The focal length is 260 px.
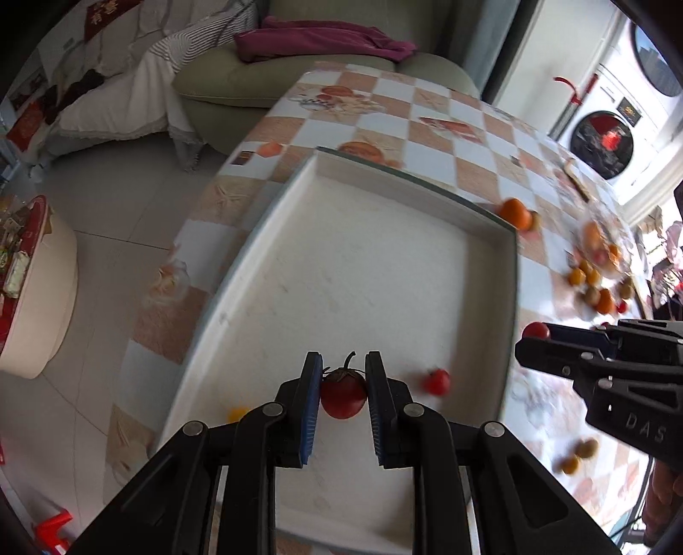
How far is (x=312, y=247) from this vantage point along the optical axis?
214mm

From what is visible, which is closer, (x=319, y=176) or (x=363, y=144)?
(x=319, y=176)

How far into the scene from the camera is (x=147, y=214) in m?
0.863

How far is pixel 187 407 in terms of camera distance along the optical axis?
150mm

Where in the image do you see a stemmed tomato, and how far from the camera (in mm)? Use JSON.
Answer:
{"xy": [344, 394], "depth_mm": 104}

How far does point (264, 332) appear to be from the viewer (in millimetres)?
184

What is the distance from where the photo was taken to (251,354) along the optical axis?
176mm

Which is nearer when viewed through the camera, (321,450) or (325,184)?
(321,450)

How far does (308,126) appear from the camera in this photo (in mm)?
283

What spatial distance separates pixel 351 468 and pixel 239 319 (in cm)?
13.5

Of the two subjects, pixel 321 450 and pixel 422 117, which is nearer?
pixel 321 450

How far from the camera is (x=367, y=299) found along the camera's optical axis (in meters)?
0.200

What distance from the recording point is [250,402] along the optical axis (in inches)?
6.43

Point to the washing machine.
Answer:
(605,141)

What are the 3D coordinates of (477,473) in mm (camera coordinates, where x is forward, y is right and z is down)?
(54, 37, 51)

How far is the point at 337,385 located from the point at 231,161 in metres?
0.267

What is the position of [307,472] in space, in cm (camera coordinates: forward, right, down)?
(14.8, -2.5, 12.3)

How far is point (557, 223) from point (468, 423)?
0.304 metres

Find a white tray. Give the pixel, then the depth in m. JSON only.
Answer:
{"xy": [383, 179], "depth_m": 0.226}

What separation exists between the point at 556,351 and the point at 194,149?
1259 millimetres
